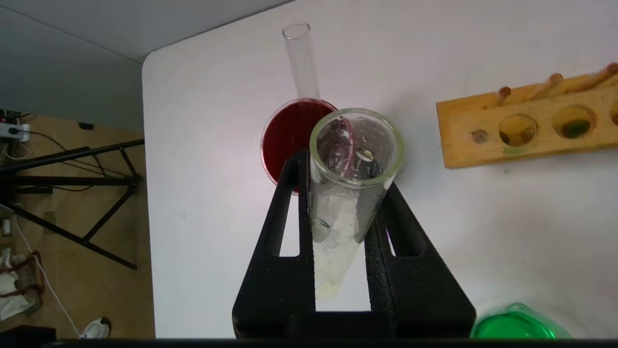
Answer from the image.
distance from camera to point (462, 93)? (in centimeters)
It's about 30.5 cm away.
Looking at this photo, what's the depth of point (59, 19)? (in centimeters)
The camera is 36.0 cm from point (59, 19).
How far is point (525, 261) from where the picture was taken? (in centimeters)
About 27.6 cm.
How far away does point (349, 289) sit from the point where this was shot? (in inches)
The camera is 13.1 in from point (349, 289).
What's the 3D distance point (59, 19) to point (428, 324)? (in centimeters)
About 47.9 cm.
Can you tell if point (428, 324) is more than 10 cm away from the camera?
no
